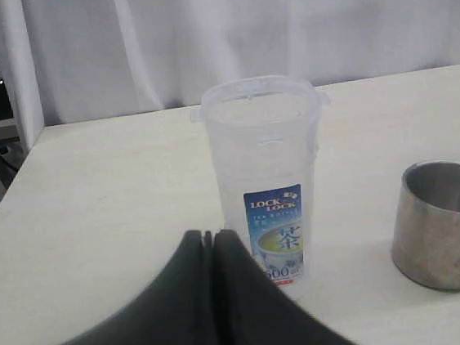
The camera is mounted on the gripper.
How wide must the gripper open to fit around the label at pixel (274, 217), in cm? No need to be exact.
4 cm, roughly.
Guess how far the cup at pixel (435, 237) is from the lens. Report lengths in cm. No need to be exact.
30 cm.
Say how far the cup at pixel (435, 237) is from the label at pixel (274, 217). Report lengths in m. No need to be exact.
They're about 0.12 m apart.
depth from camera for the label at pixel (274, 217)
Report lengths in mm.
The label at pixel (274, 217) sits about 277 mm away.
